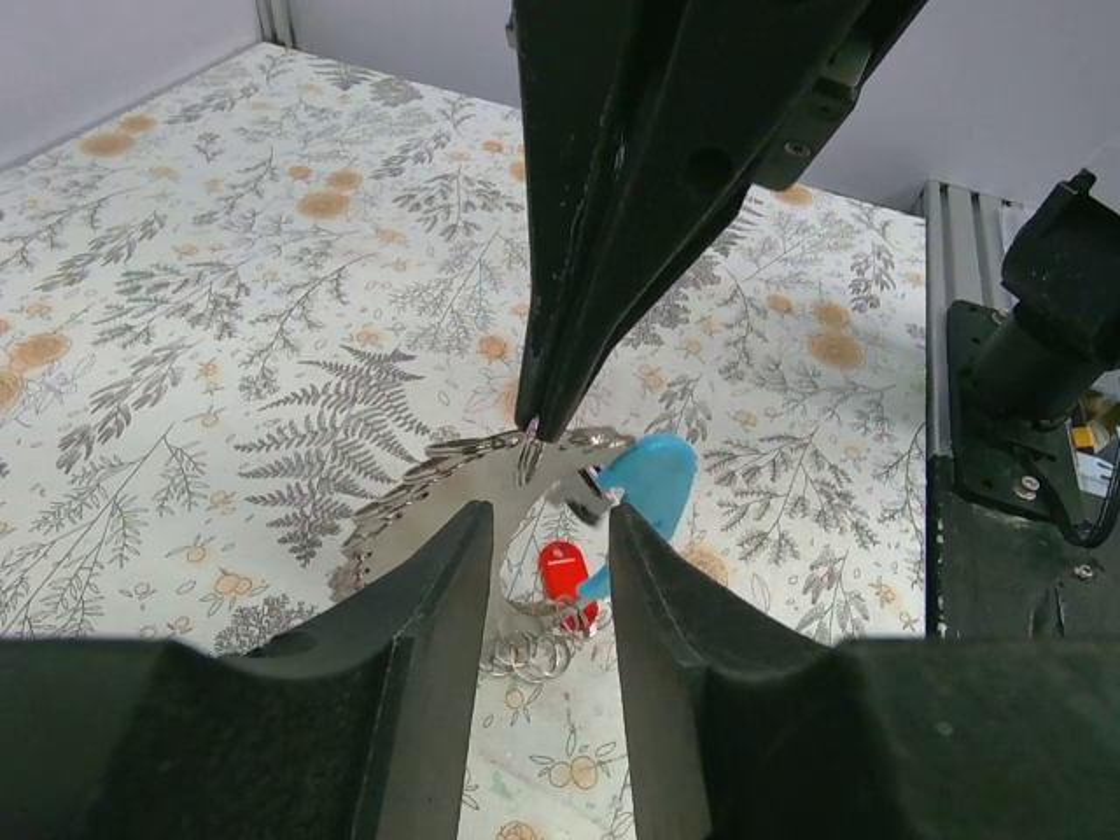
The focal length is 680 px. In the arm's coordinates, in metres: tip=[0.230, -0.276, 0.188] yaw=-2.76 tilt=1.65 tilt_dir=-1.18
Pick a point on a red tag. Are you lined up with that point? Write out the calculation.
Red tag: pixel (562, 560)
Going straight down, the gripper lands at: (510, 776)
Gap right in the image ≈ 0.021 m
Gap up in the image ≈ 0.100 m
Image right, in the arm's axes = (cos(yaw), sin(yaw)) = (cos(-2.76), sin(-2.76)) = (-0.928, -0.372)
Image up, in the arm's axes = (-sin(yaw), cos(yaw)) = (0.372, -0.928)
Move = gap right * image right + gap up * image up = 0.021 * (-0.928, -0.372) + 0.100 * (0.372, -0.928) = (0.018, -0.101) m
New position = tip + move = (0.230, -0.276) + (0.018, -0.101) = (0.248, -0.377) m
Distance to move = sqrt(0.018^2 + (-0.101)^2) = 0.103 m
Lined up (within 0.02 m)? 0.103 >= 0.02, so no
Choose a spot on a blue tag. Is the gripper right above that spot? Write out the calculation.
Blue tag: pixel (655, 471)
Going straight down, the gripper lands at: (510, 776)
Gap right in the image ≈ 0.037 m
Gap up in the image ≈ 0.050 m
Image right, in the arm's axes = (cos(yaw), sin(yaw)) = (cos(-2.76), sin(-2.76)) = (-0.928, -0.372)
Image up, in the arm's axes = (-sin(yaw), cos(yaw)) = (0.372, -0.928)
Move = gap right * image right + gap up * image up = 0.037 * (-0.928, -0.372) + 0.050 * (0.372, -0.928) = (-0.016, -0.060) m
New position = tip + move = (0.230, -0.276) + (-0.016, -0.060) = (0.214, -0.336) m
Distance to move = sqrt((-0.016)^2 + (-0.060)^2) = 0.062 m
Lined up (within 0.02 m)? 0.062 >= 0.02, so no
